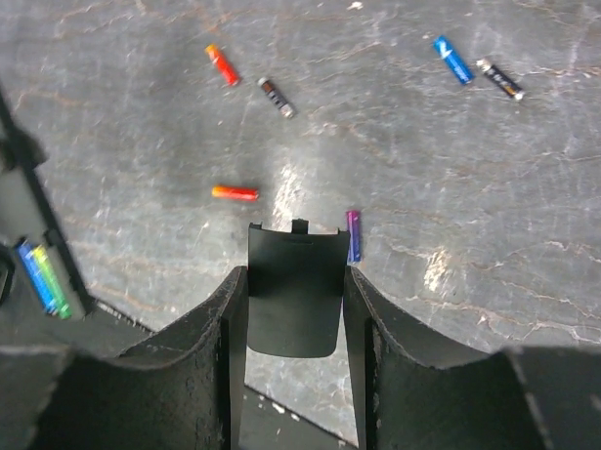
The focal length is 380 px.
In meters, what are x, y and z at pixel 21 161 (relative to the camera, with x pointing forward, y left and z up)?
(0.186, 0.137, 0.031)

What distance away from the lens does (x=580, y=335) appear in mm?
282

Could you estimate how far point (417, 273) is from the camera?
31.3 cm

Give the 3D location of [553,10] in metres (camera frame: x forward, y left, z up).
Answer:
(0.278, -0.187, 0.158)

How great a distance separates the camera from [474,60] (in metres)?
0.294

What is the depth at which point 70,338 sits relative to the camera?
0.413 metres

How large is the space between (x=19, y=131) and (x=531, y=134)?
32.9cm

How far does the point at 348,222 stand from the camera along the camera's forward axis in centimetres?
32.0

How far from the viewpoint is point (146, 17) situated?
37.4 cm

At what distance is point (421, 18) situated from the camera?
304mm

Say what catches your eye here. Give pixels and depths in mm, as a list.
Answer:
- black battery cover (294, 305): 149 mm

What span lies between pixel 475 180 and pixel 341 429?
24.2cm

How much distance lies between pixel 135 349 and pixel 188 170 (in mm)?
312

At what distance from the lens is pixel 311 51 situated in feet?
1.081

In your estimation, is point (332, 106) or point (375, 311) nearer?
point (375, 311)

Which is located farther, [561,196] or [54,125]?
[54,125]

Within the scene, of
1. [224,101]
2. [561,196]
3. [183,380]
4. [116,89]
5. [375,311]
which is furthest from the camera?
[116,89]

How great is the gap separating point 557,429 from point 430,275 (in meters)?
0.293
